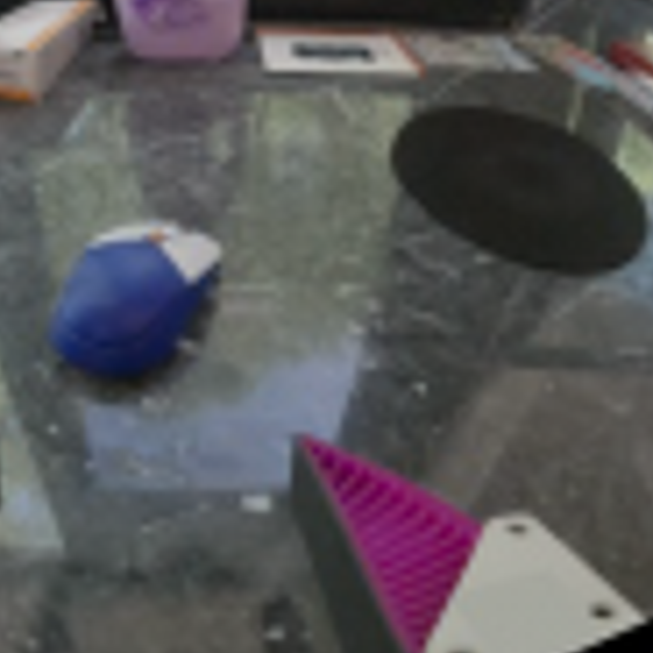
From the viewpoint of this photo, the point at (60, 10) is 50.7cm away.
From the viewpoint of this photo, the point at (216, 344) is 30.7cm away.
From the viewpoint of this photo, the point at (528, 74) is 61.4cm away.
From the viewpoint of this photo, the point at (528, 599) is 9.3cm away.
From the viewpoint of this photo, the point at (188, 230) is 36.8cm away.
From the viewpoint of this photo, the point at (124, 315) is 26.9cm away.
